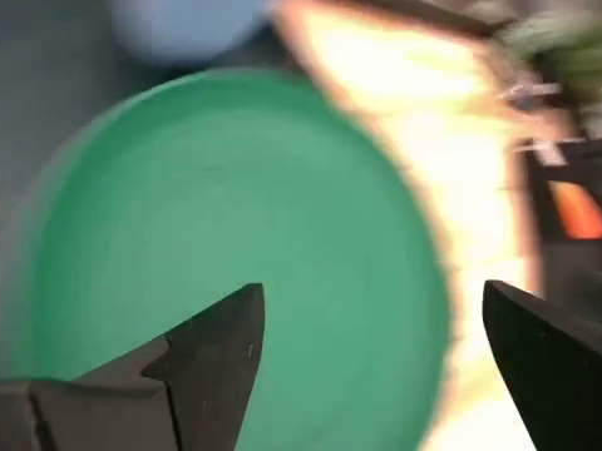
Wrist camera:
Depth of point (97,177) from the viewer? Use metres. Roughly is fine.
0.19 metres

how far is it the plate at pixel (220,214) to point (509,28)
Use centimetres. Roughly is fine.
41 centimetres

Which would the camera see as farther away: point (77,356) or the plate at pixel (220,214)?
the plate at pixel (220,214)

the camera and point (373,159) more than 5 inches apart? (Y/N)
Y

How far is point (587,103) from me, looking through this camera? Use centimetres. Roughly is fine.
45 centimetres

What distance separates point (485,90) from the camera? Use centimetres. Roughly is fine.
42 centimetres

